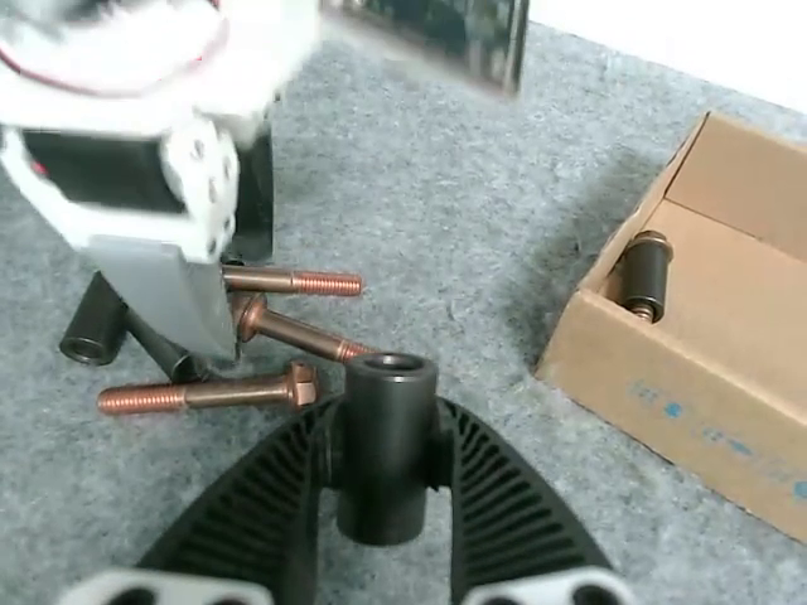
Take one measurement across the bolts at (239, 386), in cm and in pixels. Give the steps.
Physical size ≈ 7.2 cm
Edges: (100, 392), (317, 383)
Size in pixels = sqrt((317 - 100)^2 + (392 - 383)^2) = 217 px
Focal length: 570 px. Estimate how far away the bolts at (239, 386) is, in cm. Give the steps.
Distance = focal length * physical size / size in pixels = 570 * 7.2 / 217 = 18.9 cm
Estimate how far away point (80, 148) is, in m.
0.12
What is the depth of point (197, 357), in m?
0.21
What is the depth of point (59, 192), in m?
0.13
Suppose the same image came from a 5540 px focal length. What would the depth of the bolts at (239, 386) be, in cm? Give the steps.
Distance = focal length * physical size / size in pixels = 5540 * 7.2 / 217 = 183.8 cm
